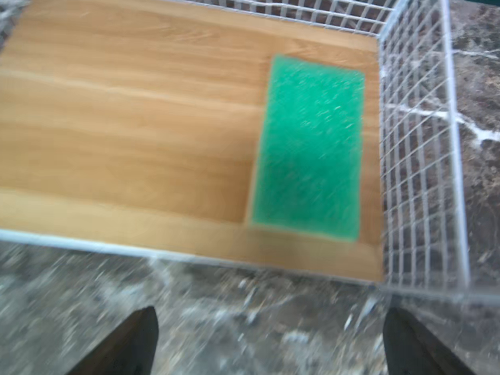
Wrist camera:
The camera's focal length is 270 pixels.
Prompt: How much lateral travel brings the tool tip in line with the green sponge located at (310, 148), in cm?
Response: 3.0 right

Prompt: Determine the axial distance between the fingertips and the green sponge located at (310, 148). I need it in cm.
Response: 10.3

